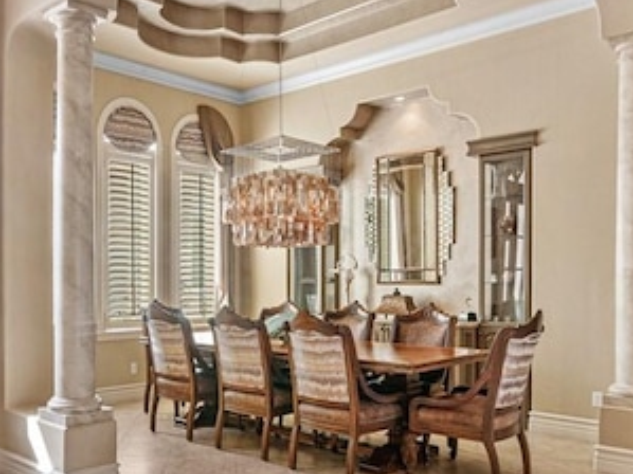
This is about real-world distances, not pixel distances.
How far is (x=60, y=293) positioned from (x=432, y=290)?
154 inches

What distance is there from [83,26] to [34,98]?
650 mm

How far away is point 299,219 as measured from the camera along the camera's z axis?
531cm

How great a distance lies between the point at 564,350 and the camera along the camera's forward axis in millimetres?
5545

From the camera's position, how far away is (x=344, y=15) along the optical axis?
6178 millimetres

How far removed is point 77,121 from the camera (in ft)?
11.8

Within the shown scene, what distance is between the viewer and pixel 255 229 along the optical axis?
17.7ft

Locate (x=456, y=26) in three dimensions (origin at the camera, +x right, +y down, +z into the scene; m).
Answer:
(1.15, -1.80, 6.06)

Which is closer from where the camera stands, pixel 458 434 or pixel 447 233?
pixel 458 434

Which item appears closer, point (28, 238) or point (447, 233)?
point (28, 238)

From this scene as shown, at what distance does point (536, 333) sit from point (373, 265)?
288 cm

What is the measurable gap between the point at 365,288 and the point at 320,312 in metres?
0.55

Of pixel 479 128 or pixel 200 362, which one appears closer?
pixel 200 362

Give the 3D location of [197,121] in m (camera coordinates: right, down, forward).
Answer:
(-1.36, -1.29, 7.25)

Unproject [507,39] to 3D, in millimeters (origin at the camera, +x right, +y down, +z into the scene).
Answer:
(1545, -1643, 5965)

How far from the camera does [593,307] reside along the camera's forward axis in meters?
5.44

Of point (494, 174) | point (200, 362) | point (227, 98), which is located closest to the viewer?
point (200, 362)

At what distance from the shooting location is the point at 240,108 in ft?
25.7

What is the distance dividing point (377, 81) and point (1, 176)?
4008 mm

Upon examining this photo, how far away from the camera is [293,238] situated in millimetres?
5412

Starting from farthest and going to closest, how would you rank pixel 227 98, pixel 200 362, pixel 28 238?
pixel 227 98 → pixel 200 362 → pixel 28 238

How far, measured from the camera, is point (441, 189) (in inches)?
255

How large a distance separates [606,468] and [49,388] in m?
3.64
